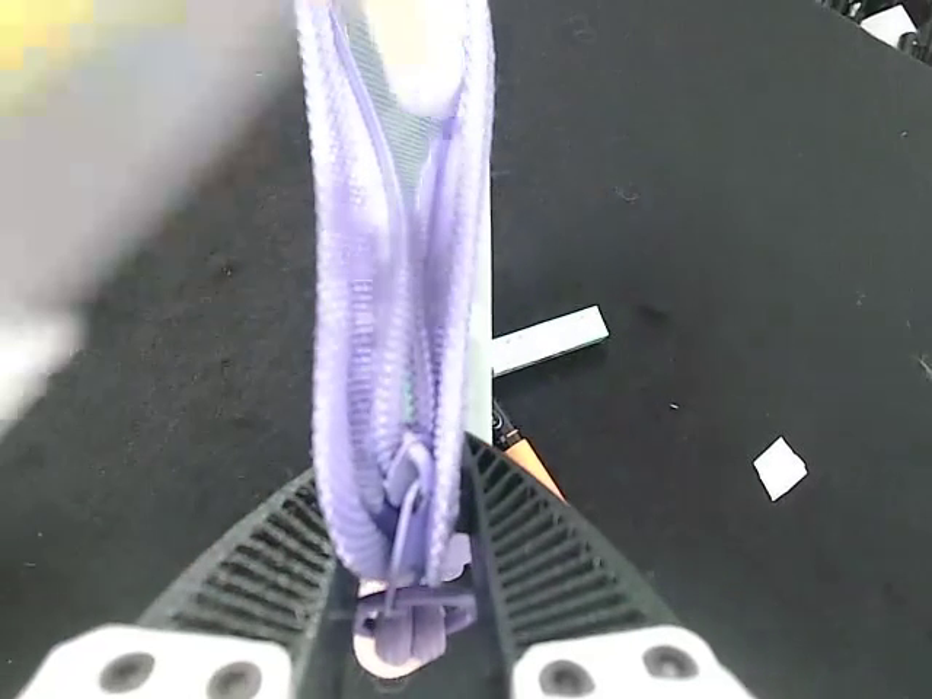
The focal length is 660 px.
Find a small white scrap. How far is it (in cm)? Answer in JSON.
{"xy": [781, 469], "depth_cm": 31.7}
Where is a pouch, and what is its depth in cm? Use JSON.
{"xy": [401, 275], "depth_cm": 10.7}
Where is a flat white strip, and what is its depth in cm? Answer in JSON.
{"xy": [549, 338], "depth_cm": 31.0}
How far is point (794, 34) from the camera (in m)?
0.375
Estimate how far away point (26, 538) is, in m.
0.278
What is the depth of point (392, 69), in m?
0.108
